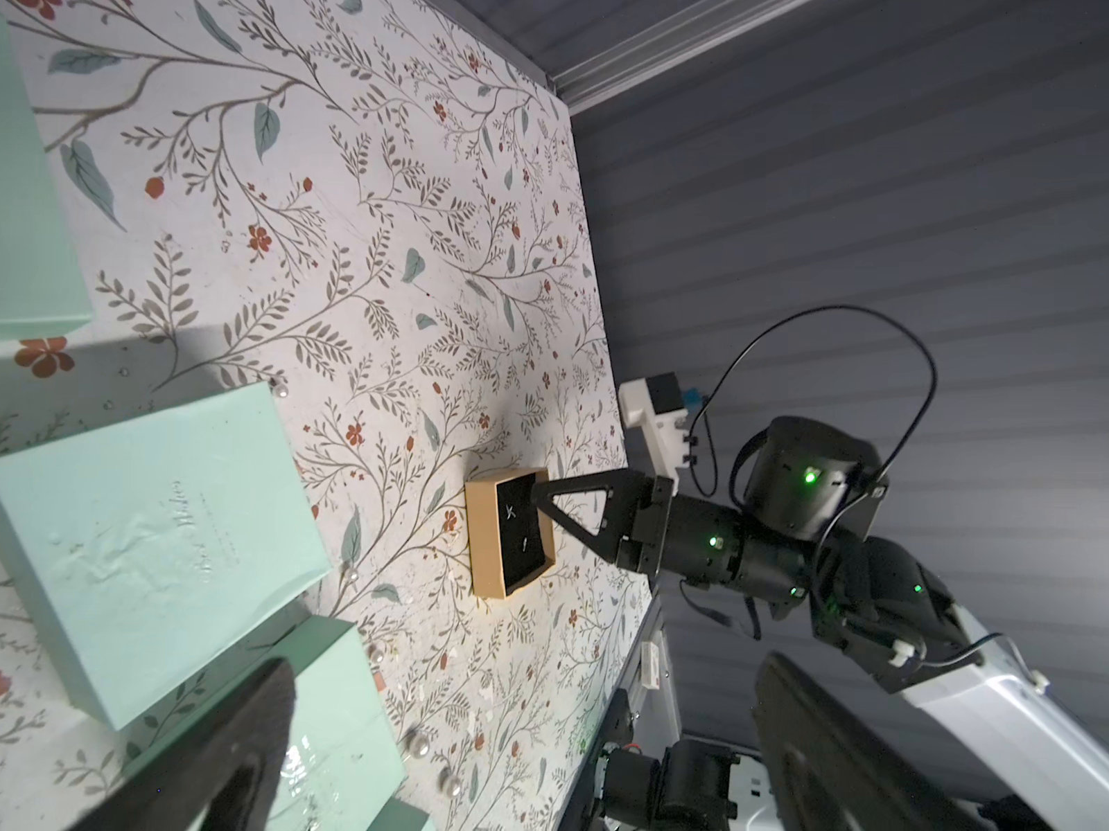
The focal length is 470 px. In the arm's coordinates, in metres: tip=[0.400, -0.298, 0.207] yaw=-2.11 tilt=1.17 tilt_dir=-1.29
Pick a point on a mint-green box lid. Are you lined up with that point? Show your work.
Mint-green box lid: pixel (150, 521)
Spot straight below the gripper: (172, 624)
Offset right in the picture ≈ -0.013 m
Offset up in the picture ≈ 0.034 m
Picture right, in the arm's axes = (cos(yaw), sin(yaw)) = (cos(-2.11), sin(-2.11)) = (-0.513, -0.858)
Picture up, in the arm's axes = (-sin(yaw), cos(yaw)) = (0.858, -0.513)
Move = offset right × picture right + offset up × picture up = -0.013 × (-0.513, -0.858) + 0.034 × (0.858, -0.513) = (0.036, -0.006) m
New position = tip + move = (0.400, -0.298) + (0.036, -0.006) = (0.436, -0.304) m
Length of the move = √(0.036² + (-0.006)²) = 0.036 m
Lined up (within 0.02 m)? 0.036 ≥ 0.02, so no
